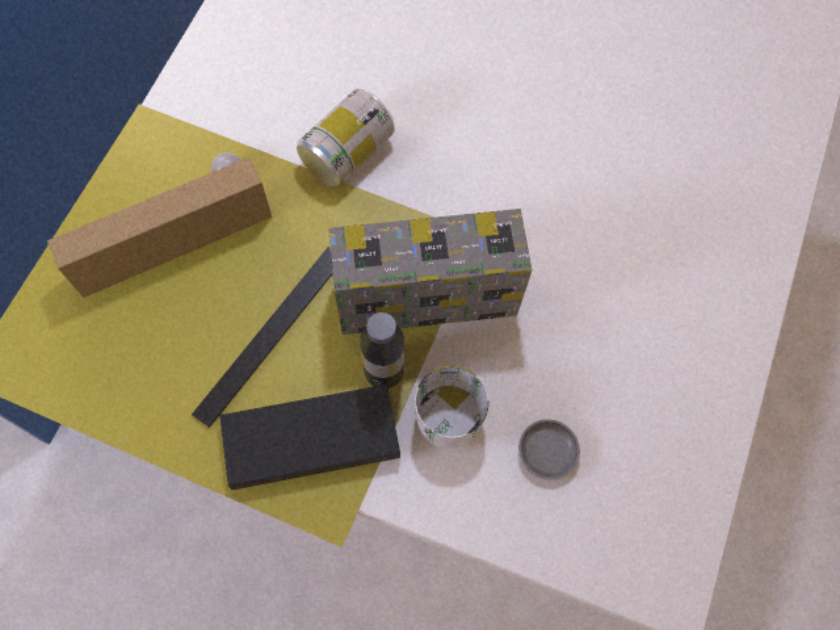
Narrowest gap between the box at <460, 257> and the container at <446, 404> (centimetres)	7.5 centimeters
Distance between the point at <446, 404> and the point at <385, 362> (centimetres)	11.7 centimeters
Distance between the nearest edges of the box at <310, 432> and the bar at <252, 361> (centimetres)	0.9 centimeters
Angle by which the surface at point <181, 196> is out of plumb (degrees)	90 degrees
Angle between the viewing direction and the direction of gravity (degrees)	21 degrees
